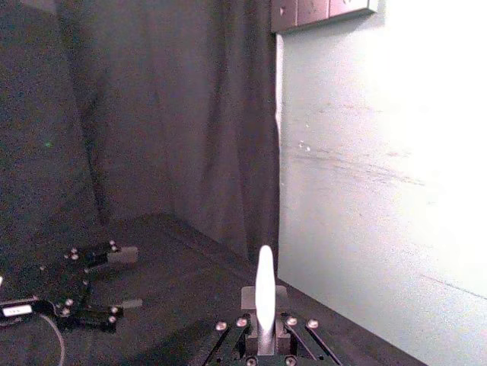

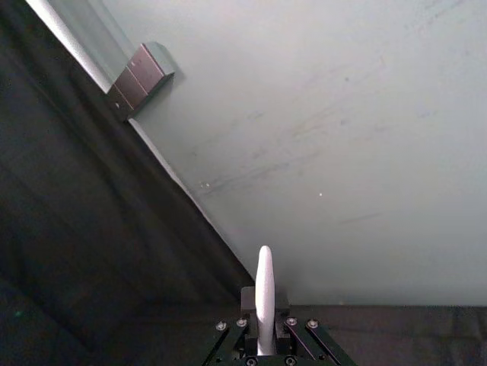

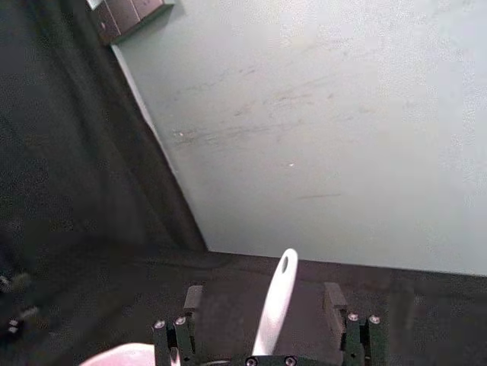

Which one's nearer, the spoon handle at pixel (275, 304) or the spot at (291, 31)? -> the spoon handle at pixel (275, 304)
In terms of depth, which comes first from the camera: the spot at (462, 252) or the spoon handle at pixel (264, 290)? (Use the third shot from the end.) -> the spoon handle at pixel (264, 290)
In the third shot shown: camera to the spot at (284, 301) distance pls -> 17.4 centimetres
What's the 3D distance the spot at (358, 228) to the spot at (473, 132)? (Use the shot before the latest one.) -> 31.4 centimetres
